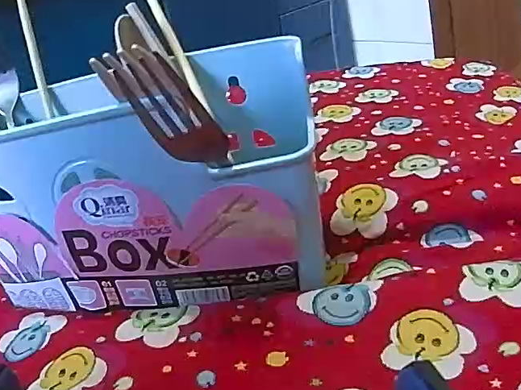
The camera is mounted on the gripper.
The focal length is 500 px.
I want to know how far the metal fork located at 170,112 is from the camera.
a) 7 inches
b) 5 inches
Answer: a)
